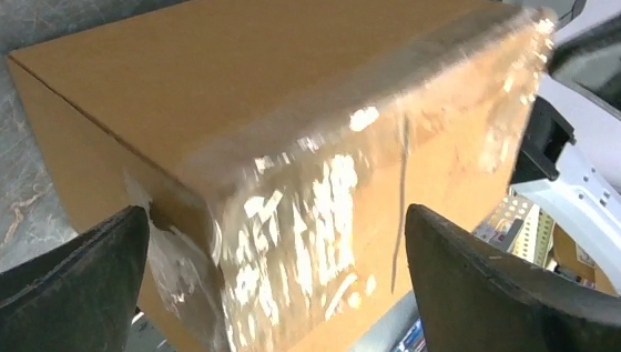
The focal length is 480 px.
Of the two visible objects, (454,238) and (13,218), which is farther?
(13,218)

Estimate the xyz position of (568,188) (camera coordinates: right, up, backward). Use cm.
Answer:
(24.2, -1.1, -46.6)

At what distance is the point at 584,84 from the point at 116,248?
9.06 inches

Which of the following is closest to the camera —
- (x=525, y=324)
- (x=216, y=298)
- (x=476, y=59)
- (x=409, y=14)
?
(x=525, y=324)

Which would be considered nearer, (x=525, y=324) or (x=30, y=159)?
(x=525, y=324)

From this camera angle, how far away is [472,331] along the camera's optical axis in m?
0.099

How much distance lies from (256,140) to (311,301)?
6.0cm

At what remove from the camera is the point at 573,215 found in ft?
1.594

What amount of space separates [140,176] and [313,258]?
60mm

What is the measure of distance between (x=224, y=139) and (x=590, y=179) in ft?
1.465

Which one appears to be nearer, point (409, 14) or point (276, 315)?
point (276, 315)

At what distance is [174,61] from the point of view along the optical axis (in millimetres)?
187

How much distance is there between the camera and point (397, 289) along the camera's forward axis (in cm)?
21.3

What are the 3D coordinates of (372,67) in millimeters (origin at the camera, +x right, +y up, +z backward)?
(22, 40, -176)

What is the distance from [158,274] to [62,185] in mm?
98

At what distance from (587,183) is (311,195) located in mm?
420

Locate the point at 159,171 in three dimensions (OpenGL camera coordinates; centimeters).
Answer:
(-4.2, 0.1, -12.9)

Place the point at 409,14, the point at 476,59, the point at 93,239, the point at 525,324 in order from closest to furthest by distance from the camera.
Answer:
the point at 525,324 → the point at 93,239 → the point at 476,59 → the point at 409,14

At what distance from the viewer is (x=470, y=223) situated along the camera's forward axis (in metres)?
0.249

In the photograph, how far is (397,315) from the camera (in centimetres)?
71.0

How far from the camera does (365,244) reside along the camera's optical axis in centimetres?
17.7

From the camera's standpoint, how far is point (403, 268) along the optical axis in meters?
0.209

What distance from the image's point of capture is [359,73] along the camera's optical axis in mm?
171
